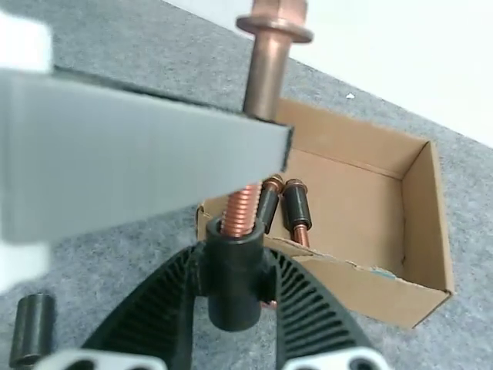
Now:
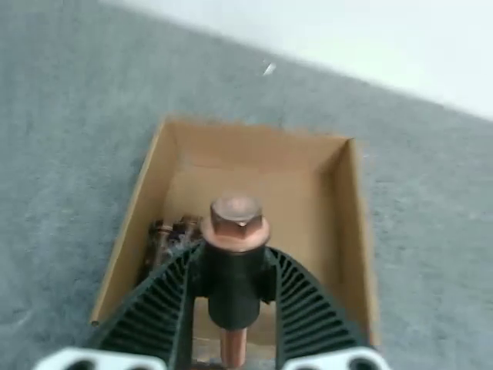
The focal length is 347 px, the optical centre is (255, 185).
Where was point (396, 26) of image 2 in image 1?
[474, 70]
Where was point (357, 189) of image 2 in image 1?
[435, 175]
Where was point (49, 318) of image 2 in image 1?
[141, 222]
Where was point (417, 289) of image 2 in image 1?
[483, 284]
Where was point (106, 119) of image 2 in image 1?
[208, 99]
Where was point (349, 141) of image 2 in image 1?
[426, 144]
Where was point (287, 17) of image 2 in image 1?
[375, 53]
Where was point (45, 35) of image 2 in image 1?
[167, 37]
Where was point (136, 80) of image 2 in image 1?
[236, 80]
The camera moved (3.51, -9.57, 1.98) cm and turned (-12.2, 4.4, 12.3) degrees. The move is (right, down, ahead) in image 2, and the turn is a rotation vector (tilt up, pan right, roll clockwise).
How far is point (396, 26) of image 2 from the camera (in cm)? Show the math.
Same point in image 1: (474, 70)
Lens distortion: small
Without the rotation = (474, 70) rotated by (12.2, -4.4, -12.3) degrees = (422, -58)
Shift in y = -58 - 26 = -84 px
Pixels from centre = -58 - 185 = -243 px
Depth = (focal length * move down - pixels from centre * move ahead) / shift = (347 * (-9.57) - (-243) * 1.98) / (-84) = (-3320.79 - (-481.14)) / (-84) = -2839.65 / (-84) = 33.8 cm
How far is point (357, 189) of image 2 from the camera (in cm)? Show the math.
Same point in image 1: (435, 175)
Lens distortion: small
Without the rotation = (435, 175) rotated by (12.2, -4.4, -12.3) degrees = (395, 66)
Shift in y = 66 - 189 = -123 px
Pixels from centre = 66 - 185 = -119 px
Depth = (focal length * move down - pixels from centre * move ahead) / shift = (347 * (-9.57) - (-119) * 1.98) / (-123) = (-3320.79 - (-235.62)) / (-123) = -3085.17 / (-123) = 25.1 cm
